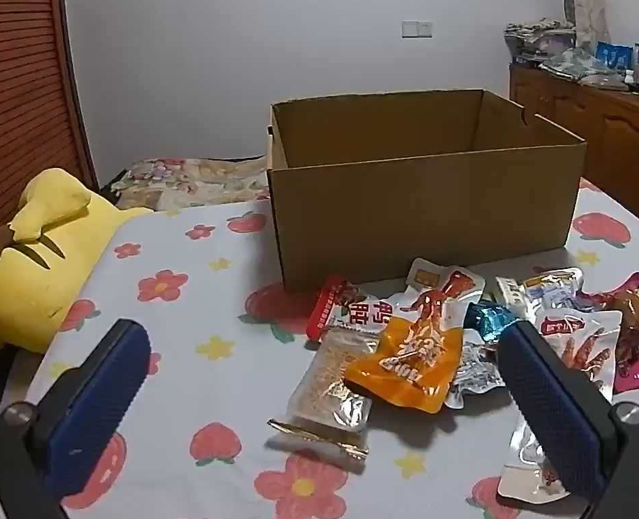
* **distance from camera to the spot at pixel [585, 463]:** 0.2 ft
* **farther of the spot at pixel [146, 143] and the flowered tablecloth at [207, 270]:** the spot at pixel [146, 143]
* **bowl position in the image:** bowl not visible
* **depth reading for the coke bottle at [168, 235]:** not in this picture
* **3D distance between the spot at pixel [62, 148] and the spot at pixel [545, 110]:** 7.0 ft
